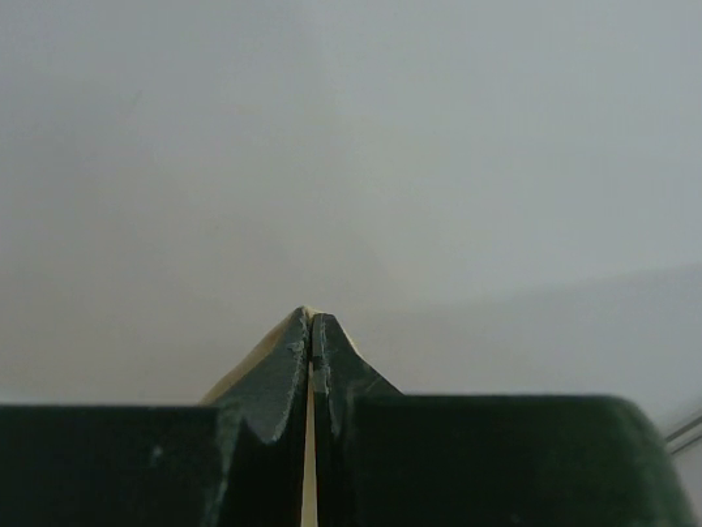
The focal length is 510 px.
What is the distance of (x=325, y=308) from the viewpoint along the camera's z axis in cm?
62.7

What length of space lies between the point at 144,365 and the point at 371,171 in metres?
0.388

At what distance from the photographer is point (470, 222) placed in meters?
0.575

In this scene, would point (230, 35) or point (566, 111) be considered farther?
point (566, 111)

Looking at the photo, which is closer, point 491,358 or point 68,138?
point 68,138

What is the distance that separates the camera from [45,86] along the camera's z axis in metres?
0.442

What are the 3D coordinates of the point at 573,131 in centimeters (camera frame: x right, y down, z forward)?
(22.3, -13.3, 52.3)

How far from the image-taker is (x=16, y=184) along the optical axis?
0.492 m

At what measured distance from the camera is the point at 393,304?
63.4 cm

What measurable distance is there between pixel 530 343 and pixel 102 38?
61.1cm

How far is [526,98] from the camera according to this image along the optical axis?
49.7 centimetres

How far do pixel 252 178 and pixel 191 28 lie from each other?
14.9 centimetres

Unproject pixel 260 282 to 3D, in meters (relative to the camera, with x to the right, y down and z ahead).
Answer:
(-0.106, 0.022, 0.594)

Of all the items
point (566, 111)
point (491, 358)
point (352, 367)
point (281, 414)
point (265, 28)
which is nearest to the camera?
point (281, 414)

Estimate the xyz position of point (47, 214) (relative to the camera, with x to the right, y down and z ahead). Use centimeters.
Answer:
(-31.6, -5.1, 51.5)

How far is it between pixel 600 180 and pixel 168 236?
0.469 m

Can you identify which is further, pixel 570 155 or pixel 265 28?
pixel 570 155

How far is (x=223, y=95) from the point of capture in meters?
0.465

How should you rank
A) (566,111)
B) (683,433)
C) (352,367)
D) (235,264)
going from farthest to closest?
(683,433) > (235,264) > (566,111) > (352,367)

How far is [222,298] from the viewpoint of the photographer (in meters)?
0.601

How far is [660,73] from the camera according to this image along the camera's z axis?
496 millimetres

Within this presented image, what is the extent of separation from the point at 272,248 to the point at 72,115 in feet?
0.771

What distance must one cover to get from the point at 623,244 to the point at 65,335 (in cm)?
68.0
